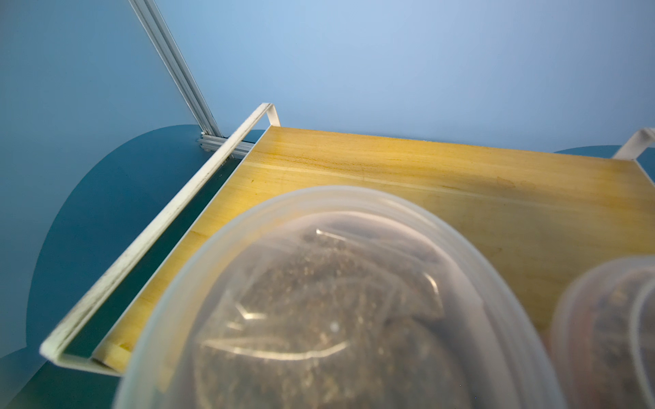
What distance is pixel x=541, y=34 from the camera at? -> approx. 11.8 inches
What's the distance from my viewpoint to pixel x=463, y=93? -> approx. 15.0 inches
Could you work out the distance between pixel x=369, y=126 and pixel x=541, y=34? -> approx. 10.9 inches
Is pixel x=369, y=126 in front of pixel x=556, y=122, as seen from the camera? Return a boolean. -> false
